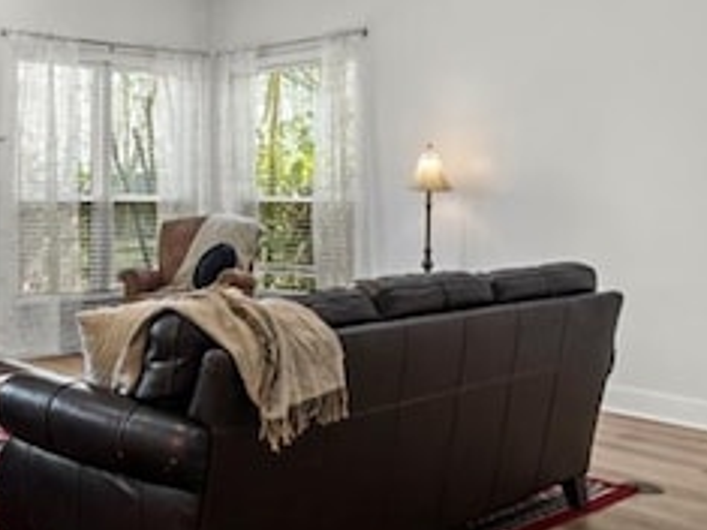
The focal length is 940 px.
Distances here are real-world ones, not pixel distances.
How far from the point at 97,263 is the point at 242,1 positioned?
234 cm

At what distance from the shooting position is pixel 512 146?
5.86 metres

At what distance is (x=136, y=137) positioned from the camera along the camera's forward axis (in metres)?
6.85

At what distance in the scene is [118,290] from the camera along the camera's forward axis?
664 cm

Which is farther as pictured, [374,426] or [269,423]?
[374,426]

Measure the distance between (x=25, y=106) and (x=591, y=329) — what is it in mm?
4077

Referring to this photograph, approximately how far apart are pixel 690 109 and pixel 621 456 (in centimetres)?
182

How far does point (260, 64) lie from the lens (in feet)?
23.0

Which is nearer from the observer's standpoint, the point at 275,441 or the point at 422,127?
the point at 275,441

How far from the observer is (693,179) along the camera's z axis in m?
5.26

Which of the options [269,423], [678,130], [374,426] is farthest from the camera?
[678,130]

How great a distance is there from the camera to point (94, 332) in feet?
7.95

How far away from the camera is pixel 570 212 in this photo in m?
5.67

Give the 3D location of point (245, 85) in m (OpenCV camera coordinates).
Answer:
(-0.84, -1.36, 7.11)

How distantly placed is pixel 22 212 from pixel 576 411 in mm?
3915

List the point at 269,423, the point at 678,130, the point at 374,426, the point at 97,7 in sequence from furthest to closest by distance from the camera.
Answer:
the point at 97,7
the point at 678,130
the point at 374,426
the point at 269,423

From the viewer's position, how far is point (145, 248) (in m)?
6.93

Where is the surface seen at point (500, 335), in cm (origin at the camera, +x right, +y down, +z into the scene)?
(43, 22, 313)

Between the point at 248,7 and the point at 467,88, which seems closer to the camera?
the point at 467,88

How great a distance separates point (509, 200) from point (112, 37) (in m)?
3.03

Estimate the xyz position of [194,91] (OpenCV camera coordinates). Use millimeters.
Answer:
(-1251, -1354, 7213)

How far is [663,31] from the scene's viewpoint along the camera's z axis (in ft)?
17.4

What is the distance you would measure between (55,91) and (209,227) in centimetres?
144
